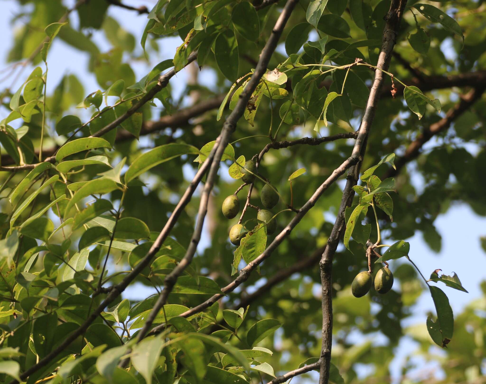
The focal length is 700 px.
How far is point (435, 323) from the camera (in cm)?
79.7
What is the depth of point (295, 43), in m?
1.002
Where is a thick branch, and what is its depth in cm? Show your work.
Pixel: (274, 243)
Edges: (153, 332), (357, 157)
Span in pixels = √((357 − 153)² + (332 − 157)²) = 269 px
Physical span ≈ 31.0 cm
Depth = focal length × physical span / span in pixels = 700 × 31.0 / 269 = 80.7 cm
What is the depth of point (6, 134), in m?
1.055
